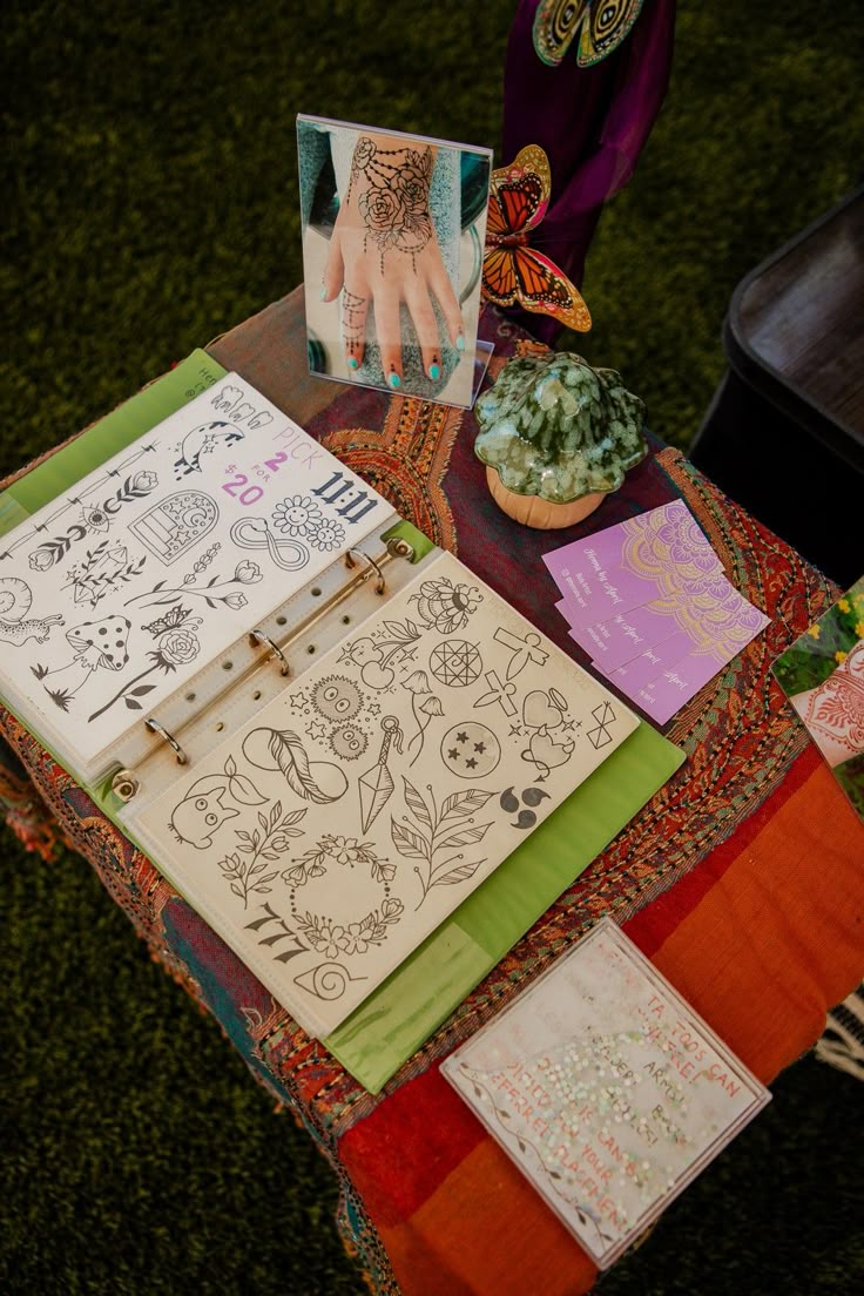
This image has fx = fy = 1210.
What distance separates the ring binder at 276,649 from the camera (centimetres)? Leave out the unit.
68.4
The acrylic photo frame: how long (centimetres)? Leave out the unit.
16.4
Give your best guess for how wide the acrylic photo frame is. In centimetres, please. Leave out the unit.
10.8
